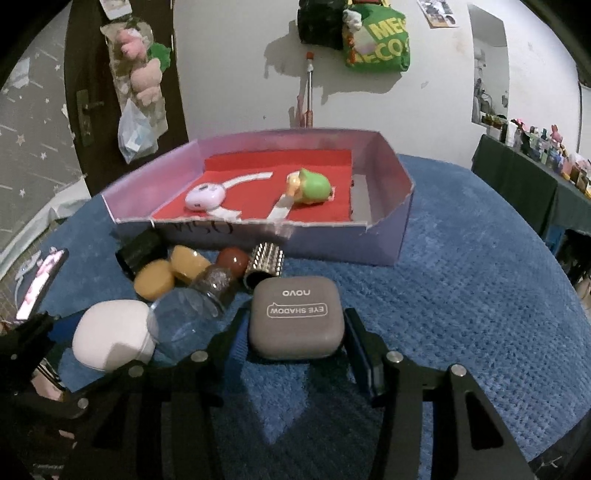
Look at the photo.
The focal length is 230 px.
**I want the one farther from the camera, the brown ball at (232,258) or the green toy at (312,186).**
Between the brown ball at (232,258) and the green toy at (312,186), the greater distance from the camera belongs to the green toy.

**What's the depth to the white gadget at (205,195)?**
Along the camera's viewing axis, the white gadget at (205,195) is 24.6 cm out.

**The studded silver tube at (266,260) or pixel (266,396): which one is nearer the camera?**
The studded silver tube at (266,260) and pixel (266,396) differ in depth, and the closer of them is pixel (266,396).

**Now find how far the grey eye shadow case at (295,317) is from the studded silver tube at (266,260).**
Taking depth into account, the studded silver tube at (266,260) and the grey eye shadow case at (295,317) are 6.7 cm apart.

**What distance is the purple box at (332,243) from the camera at?**
The depth of the purple box at (332,243) is 16.4 cm.

**Which object, pixel (397,120) or the grey eye shadow case at (295,317), has more distance to the camera?**
Comparing pixel (397,120) with the grey eye shadow case at (295,317), the object at greater depth is pixel (397,120).

